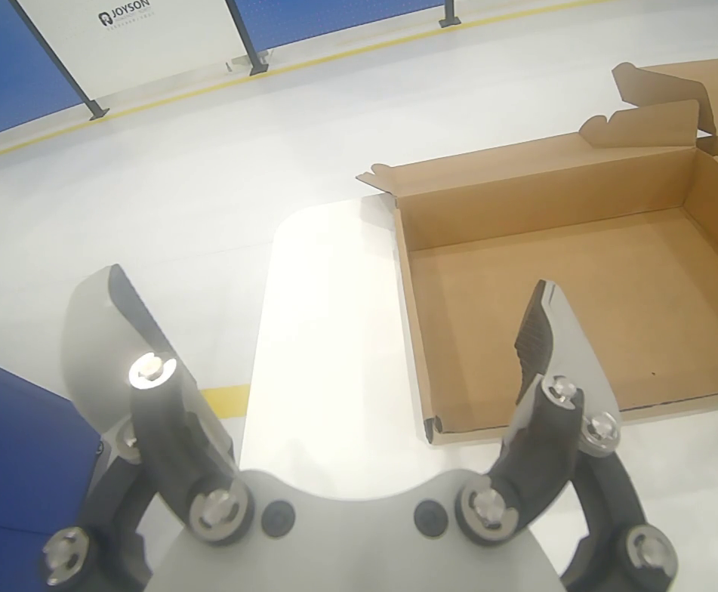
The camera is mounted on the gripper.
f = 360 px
Q1. Figure out whether the point at <453, 453> or the point at <66, 179> is nearer the camera.
A1. The point at <453, 453>

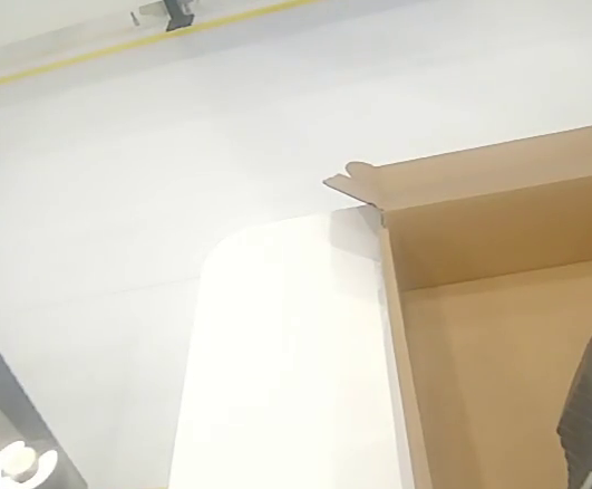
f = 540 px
Q2. Figure out whether the point at <580, 90> or the point at <369, 96> is nearer the camera.
A2. The point at <580, 90>

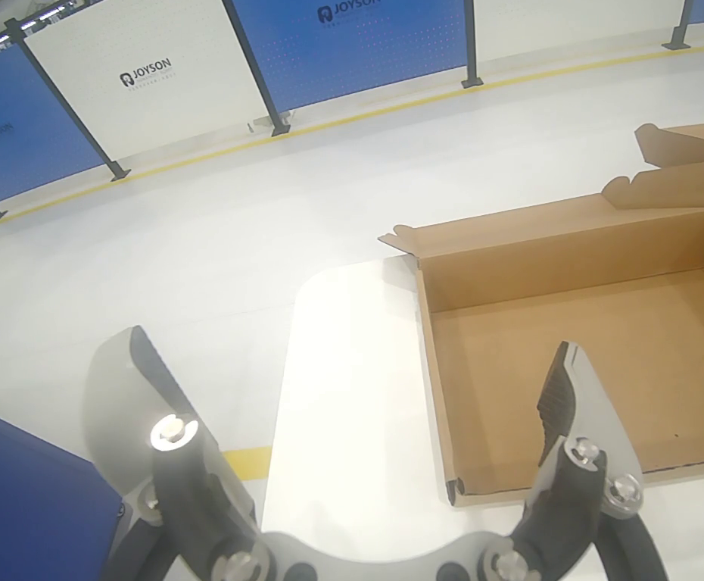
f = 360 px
Q3. Figure out whether the point at <133, 77> or the point at <469, 310> is nearer the camera.
A3. The point at <469, 310>

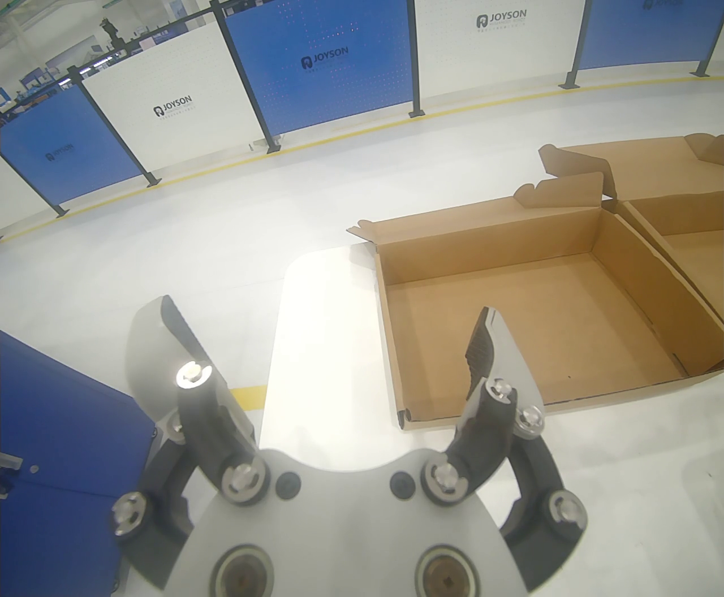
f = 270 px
Q4. Figure out whether the point at <390, 82> or the point at <553, 436> is nearer the camera.
A4. The point at <553, 436>

